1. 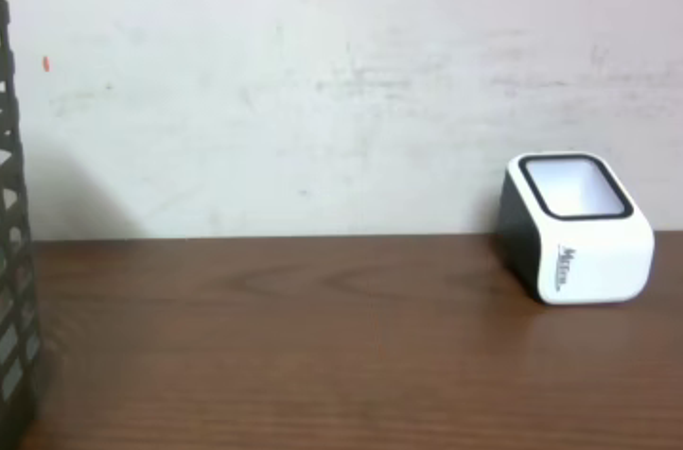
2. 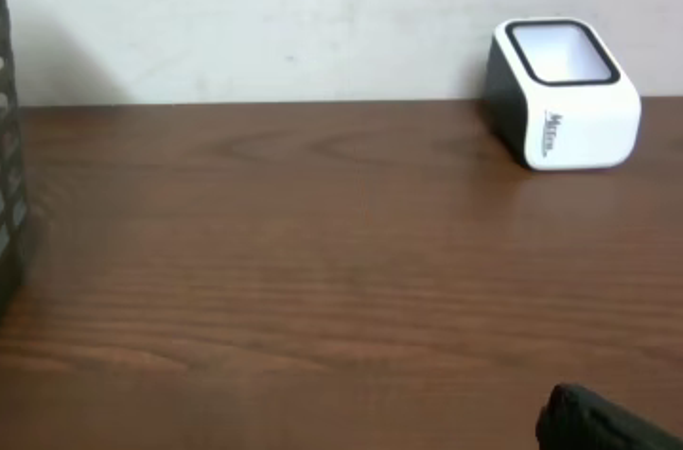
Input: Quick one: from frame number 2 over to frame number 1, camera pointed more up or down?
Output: Up.
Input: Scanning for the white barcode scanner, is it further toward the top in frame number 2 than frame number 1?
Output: Yes.
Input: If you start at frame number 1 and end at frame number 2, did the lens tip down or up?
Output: Down.
